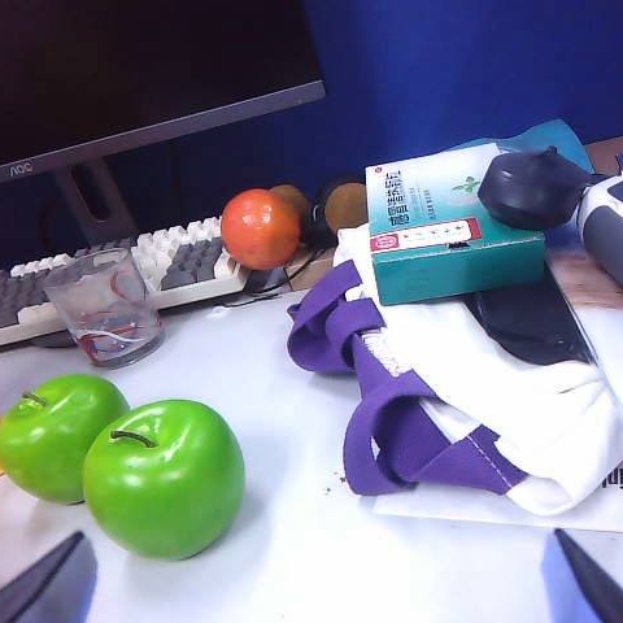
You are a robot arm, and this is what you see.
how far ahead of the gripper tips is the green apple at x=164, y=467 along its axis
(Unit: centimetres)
14.4cm
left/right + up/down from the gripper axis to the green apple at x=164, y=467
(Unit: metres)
left: 0.098m, then down: 0.137m
